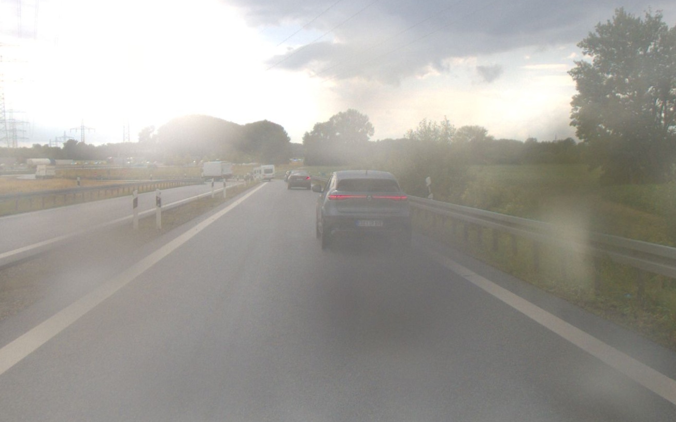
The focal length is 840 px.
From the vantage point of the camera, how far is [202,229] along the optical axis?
835 inches

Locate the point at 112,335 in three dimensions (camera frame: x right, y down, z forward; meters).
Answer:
(-2.05, 1.08, 7.61)

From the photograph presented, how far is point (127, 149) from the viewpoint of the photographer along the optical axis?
877 inches

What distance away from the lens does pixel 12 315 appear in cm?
910

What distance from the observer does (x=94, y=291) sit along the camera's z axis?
1022 centimetres

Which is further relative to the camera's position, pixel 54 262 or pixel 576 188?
pixel 576 188

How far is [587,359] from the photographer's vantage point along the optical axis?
22.9 ft

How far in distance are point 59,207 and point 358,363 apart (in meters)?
36.4

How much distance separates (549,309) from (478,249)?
6.91 metres

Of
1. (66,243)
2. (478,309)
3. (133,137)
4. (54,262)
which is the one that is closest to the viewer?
(478,309)

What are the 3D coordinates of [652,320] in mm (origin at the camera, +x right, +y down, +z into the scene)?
(3288, 1087, 8892)

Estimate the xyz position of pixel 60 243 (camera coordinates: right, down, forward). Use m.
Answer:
(-6.04, 0.68, 18.15)

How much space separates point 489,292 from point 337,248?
481 cm

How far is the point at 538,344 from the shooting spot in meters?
7.55

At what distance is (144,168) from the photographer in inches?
880

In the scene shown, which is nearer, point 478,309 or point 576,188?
point 478,309

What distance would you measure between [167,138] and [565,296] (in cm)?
1453

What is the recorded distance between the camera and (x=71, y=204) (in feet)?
143

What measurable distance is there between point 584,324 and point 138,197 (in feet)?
52.6

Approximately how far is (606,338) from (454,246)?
9463 millimetres

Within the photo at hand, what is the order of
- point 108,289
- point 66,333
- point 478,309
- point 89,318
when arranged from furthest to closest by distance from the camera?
point 108,289
point 478,309
point 89,318
point 66,333

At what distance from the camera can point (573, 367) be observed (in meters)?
6.66

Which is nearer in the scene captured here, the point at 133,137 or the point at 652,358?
the point at 652,358
